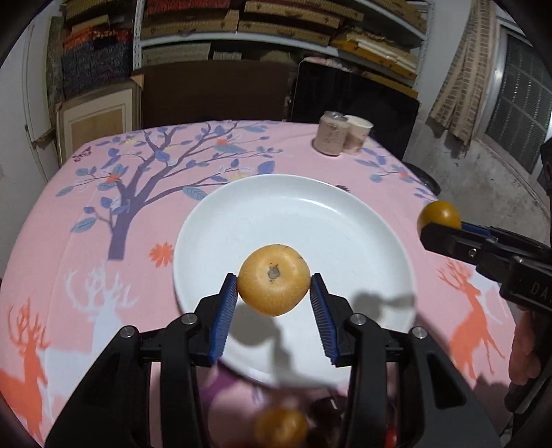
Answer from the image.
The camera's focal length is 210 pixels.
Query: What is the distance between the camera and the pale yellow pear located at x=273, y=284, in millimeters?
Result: That's 112 mm.
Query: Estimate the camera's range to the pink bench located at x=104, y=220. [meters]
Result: Estimated at 0.225 m.
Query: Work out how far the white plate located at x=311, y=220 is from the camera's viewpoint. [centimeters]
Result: I'd estimate 27.9 cm.
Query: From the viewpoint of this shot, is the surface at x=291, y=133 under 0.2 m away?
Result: No
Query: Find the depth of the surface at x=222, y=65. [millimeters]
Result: It's roughly 887 mm from the lens.
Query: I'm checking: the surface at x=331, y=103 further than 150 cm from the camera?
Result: No
